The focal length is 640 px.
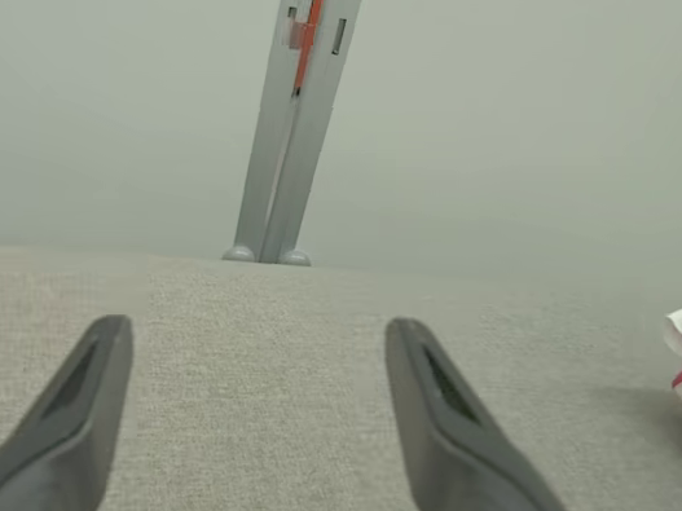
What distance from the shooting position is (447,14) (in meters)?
0.695

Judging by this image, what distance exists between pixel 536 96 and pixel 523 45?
6.3 cm

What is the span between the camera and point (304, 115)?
0.694 m

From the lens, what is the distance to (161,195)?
683mm

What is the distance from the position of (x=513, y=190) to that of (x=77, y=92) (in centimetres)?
52.4

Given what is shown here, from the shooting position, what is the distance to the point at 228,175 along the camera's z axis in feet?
2.286

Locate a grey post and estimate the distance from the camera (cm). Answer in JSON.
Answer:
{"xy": [308, 52], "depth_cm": 66.5}

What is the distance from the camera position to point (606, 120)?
81.8 centimetres

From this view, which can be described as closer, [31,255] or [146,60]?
[31,255]

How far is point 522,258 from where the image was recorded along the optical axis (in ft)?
2.894

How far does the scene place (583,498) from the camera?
282mm

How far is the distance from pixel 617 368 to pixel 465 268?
0.459 meters

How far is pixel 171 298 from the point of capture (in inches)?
13.64

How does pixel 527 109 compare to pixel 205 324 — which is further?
pixel 527 109

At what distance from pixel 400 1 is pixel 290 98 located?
0.143m

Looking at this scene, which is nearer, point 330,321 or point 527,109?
point 330,321

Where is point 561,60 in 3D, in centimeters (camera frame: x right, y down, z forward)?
(23.8, -21.5, 76.1)

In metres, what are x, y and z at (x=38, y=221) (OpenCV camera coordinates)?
(-0.330, -0.039, 0.650)
